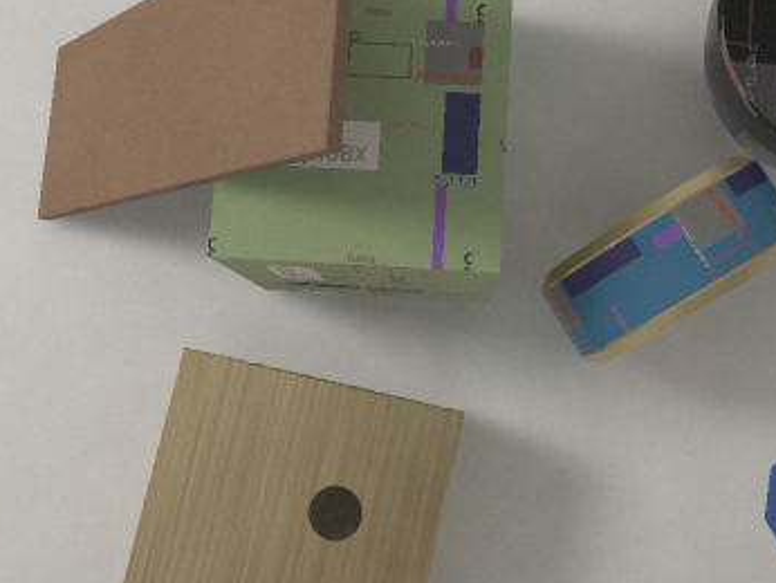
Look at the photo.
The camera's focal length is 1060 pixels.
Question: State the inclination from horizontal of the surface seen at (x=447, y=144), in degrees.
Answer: 0

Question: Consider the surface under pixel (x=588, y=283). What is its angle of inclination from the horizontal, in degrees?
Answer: 49

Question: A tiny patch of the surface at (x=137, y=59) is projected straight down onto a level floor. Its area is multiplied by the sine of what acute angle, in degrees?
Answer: 42

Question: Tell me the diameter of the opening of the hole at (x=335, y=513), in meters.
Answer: 0.018

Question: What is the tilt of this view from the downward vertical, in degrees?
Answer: 7

